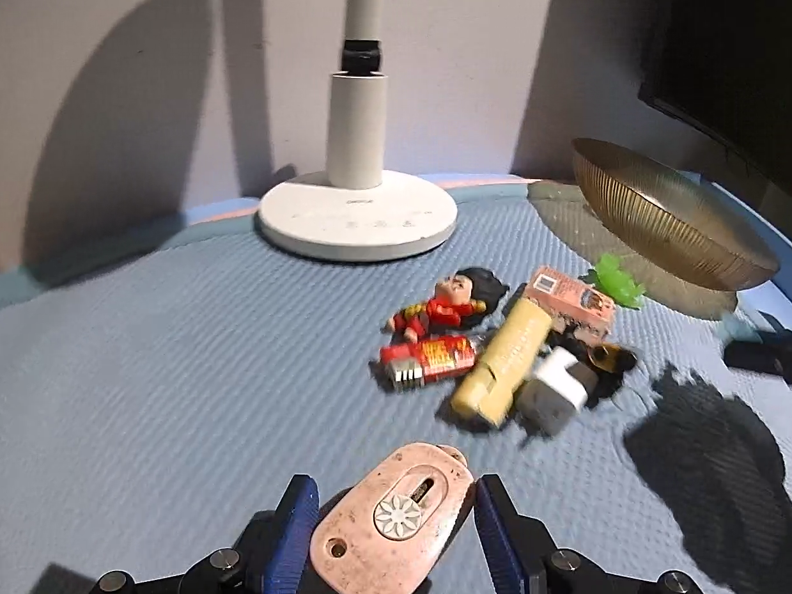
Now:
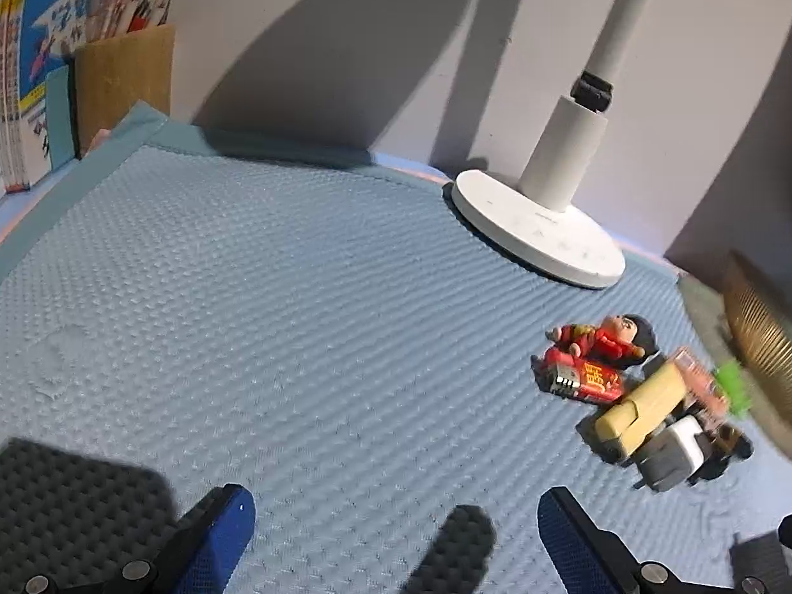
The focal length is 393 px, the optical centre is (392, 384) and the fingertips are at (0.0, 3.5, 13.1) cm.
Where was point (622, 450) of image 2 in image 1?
[488, 421]
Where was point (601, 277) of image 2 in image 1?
[430, 238]
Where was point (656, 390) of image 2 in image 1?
[514, 336]
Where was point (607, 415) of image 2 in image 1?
[460, 393]
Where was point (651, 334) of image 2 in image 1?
[493, 278]
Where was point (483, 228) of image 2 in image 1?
[294, 247]
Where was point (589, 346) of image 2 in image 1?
[424, 326]
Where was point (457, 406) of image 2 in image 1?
[303, 452]
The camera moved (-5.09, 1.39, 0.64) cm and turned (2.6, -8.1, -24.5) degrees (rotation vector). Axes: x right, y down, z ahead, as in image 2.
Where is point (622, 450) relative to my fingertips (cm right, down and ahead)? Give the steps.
In image 1: (488, 421)
Lens distortion: too large to triangulate
Estimated depth ≈ 15.4 cm
Right of the camera ≈ 10.4 cm
Down from the camera ≈ 3.0 cm
From the fingertips = (right, down, depth) − fingertips = (10.4, 3.0, 15.4) − (0.0, 3.5, 13.1) = (10.4, -0.5, 2.3) cm
If I closed now, would that point be between the fingertips? no
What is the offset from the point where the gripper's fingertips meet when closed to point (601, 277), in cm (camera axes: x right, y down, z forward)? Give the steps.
In image 1: (430, 238)
Lens distortion: too large to triangulate
Estimated depth ≈ 24.4 cm
Right of the camera ≈ 14.9 cm
Down from the camera ≈ -7.6 cm
From the fingertips = (right, down, depth) − fingertips = (14.9, -7.6, 24.4) − (0.0, 3.5, 13.1) = (14.9, -11.1, 11.3) cm
If I closed now, would that point be between the fingertips? no
